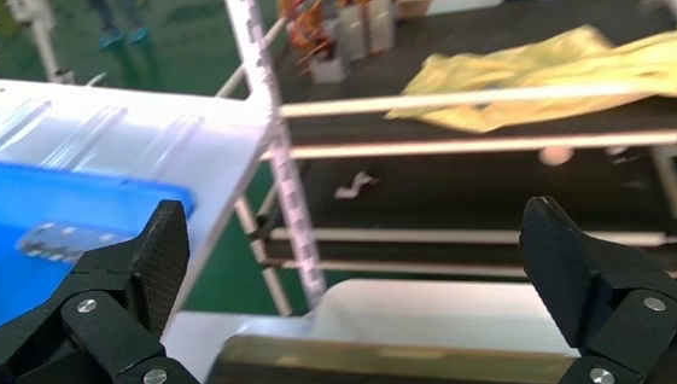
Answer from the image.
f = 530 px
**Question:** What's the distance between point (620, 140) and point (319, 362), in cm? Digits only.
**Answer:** 76.8

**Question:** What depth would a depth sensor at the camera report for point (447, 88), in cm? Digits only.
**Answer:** 123.5

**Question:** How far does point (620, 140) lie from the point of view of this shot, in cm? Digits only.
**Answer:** 105.2

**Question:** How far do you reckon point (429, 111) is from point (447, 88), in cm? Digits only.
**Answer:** 8.1

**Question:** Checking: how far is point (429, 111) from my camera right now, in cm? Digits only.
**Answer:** 120.5

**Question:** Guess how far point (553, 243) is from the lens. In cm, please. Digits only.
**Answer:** 14.1

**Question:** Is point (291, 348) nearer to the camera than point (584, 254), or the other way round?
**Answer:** point (584, 254)

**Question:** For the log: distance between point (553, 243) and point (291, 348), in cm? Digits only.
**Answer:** 59.7

